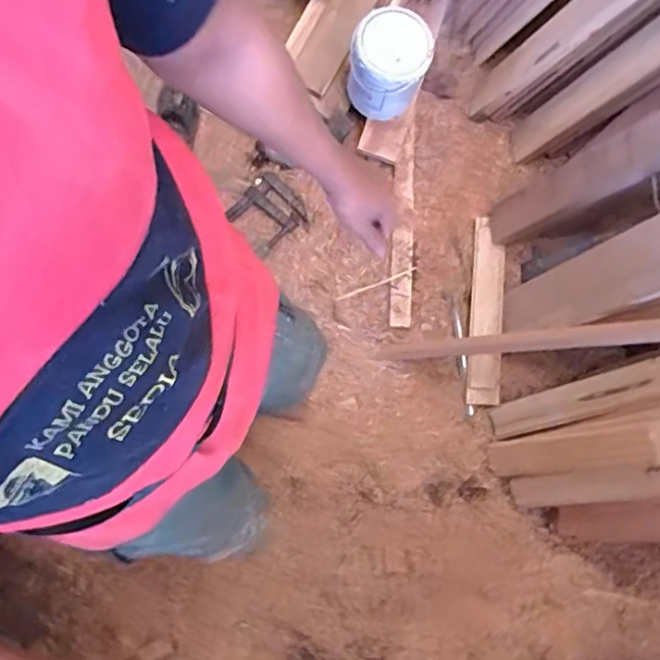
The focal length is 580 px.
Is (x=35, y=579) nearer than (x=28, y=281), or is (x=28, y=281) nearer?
(x=28, y=281)

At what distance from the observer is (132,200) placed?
25.0cm

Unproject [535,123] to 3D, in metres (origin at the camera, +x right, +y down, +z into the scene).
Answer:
(0.578, -0.579, 1.619)

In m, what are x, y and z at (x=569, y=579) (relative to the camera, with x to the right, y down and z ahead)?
(0.568, 0.589, 1.330)

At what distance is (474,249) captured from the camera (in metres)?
1.543

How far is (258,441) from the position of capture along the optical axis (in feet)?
4.806

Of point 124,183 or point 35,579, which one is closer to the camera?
point 124,183

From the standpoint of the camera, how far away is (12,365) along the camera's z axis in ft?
0.761

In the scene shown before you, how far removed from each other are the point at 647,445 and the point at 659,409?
0.068 metres

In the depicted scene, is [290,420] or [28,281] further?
[290,420]

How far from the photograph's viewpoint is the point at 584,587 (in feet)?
4.331

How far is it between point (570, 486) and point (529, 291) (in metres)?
0.494

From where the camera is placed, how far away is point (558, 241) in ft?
4.580

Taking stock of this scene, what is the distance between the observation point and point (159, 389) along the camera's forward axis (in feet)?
1.090

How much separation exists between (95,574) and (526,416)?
109.9 centimetres

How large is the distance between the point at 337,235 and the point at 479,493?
767 mm

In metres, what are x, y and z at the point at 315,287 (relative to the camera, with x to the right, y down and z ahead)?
(-0.038, -0.112, 1.554)

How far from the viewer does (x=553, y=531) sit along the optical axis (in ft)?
4.382

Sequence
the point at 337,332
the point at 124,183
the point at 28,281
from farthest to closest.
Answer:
1. the point at 337,332
2. the point at 124,183
3. the point at 28,281

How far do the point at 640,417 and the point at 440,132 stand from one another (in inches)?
41.00

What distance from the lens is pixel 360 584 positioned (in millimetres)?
1380

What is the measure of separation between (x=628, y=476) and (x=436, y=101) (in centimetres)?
119.3

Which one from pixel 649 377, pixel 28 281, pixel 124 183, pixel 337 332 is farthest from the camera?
pixel 337 332
